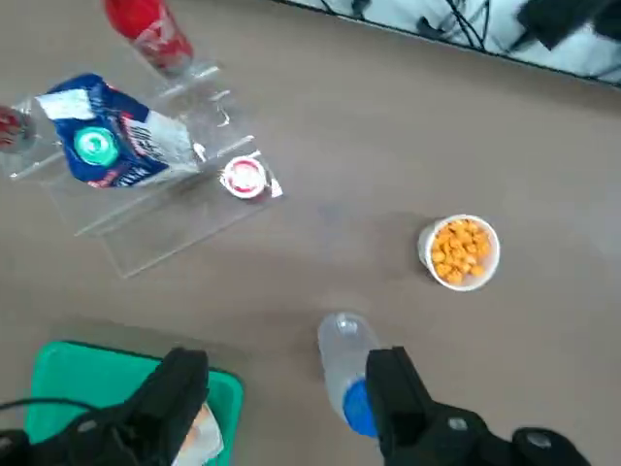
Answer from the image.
Question: How far away from the viewer does the surface at (x=51, y=411) sit? [centimeters] Reply in plain English.
Answer: Along the camera's viewing axis, the surface at (x=51, y=411) is 61.4 cm out.

Question: How far away from the viewer does the surface at (x=456, y=380) sit? [centimeters] Reply in plain English.
Answer: Along the camera's viewing axis, the surface at (x=456, y=380) is 66.7 cm out.

Question: How far away from the viewer does the surface at (x=124, y=146) sit? [centimeters] Reply in plain English.
Answer: Along the camera's viewing axis, the surface at (x=124, y=146) is 34.2 cm out.

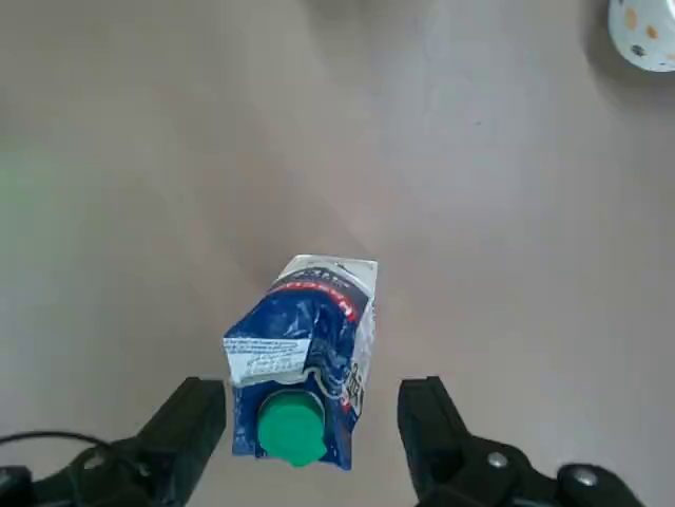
Question: How far away from the viewer does the surface at (x=606, y=374) sit? [centimeters] Reply in plain English.
Answer: Along the camera's viewing axis, the surface at (x=606, y=374) is 36.7 cm out.

Question: How far away from the viewer does the surface at (x=564, y=409) sit? [centimeters] Reply in plain English.
Answer: Along the camera's viewing axis, the surface at (x=564, y=409) is 37.5 cm out.

Question: How far away from the viewer does the surface at (x=567, y=417) sit? [centimeters] Reply in plain English.
Answer: Along the camera's viewing axis, the surface at (x=567, y=417) is 37.6 cm out.

